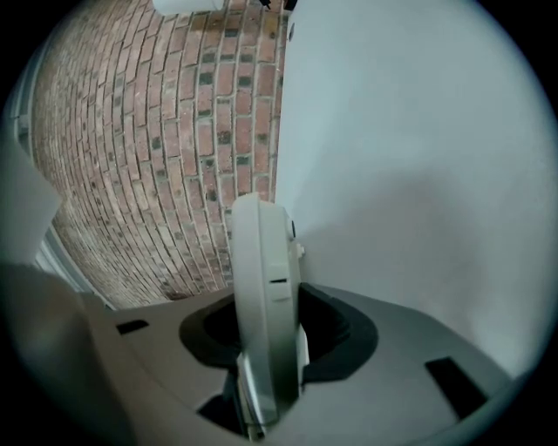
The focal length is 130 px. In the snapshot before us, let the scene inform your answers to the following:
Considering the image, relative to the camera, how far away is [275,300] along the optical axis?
0.064 meters

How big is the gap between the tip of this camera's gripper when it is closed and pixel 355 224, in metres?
0.097

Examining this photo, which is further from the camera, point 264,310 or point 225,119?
point 225,119

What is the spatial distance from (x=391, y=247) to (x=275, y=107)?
443 mm

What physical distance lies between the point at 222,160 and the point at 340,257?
0.409 metres

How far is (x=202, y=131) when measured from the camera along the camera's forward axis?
12.41 inches

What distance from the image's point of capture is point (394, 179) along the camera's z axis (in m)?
0.075

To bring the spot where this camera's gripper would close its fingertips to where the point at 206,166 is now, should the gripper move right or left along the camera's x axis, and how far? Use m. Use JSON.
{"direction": "left", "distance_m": 0.223}

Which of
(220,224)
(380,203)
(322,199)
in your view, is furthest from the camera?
(220,224)

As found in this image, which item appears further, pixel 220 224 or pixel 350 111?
pixel 220 224

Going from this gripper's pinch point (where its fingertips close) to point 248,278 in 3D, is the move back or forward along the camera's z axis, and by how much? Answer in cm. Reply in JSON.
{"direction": "back", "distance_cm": 4.1}

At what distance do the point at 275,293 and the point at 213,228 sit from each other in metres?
0.490

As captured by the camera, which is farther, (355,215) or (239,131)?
(239,131)

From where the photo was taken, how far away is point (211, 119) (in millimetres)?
305

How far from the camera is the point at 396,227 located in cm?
7.8

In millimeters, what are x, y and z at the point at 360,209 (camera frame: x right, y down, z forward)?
(76, -11, 111)

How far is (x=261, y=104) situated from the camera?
0.311m

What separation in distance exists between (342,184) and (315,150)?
0.271 feet

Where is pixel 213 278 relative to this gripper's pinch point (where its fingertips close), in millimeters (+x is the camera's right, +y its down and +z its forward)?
(-339, 247, 517)

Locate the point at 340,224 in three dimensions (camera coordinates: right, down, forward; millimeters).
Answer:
(70, 3, 142)

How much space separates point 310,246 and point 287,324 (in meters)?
0.163

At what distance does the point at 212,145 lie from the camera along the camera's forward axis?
0.344 meters

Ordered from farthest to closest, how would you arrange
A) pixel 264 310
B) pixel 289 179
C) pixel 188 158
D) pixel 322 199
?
pixel 188 158
pixel 289 179
pixel 322 199
pixel 264 310

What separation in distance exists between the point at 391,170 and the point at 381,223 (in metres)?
0.042

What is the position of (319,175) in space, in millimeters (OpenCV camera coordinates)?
(58, -65, 177)

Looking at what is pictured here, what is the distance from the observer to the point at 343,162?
0.128m

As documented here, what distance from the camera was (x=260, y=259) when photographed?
66 millimetres
